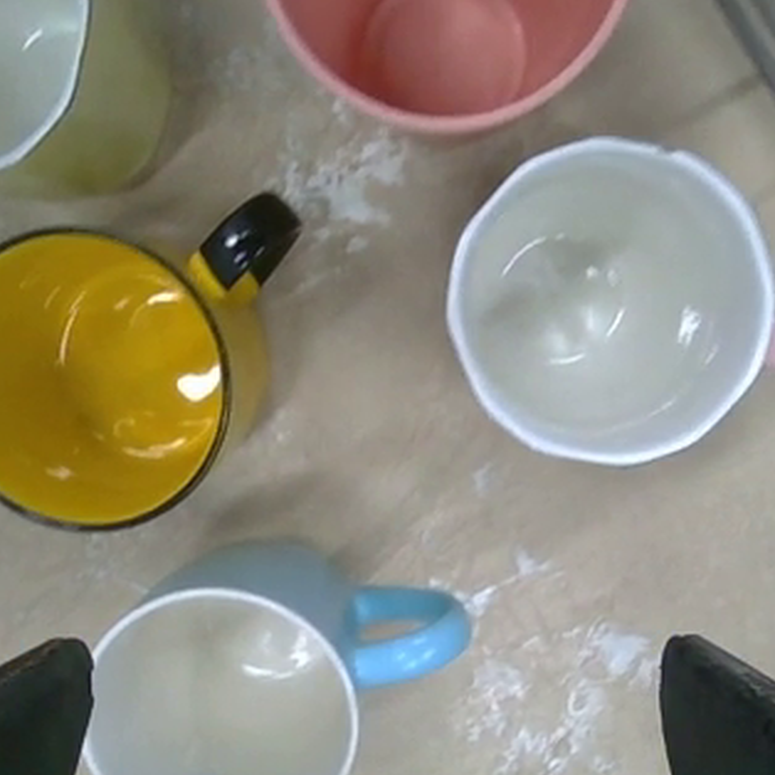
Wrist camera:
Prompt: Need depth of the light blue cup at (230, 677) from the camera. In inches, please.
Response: 15.3 in

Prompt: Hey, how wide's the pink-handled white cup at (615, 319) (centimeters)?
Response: 8.2 cm

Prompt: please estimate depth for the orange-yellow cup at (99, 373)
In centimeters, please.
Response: 35.7 cm

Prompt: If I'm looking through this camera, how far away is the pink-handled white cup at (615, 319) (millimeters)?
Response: 345 mm

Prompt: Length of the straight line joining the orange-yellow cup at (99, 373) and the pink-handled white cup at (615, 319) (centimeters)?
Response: 19.1 cm

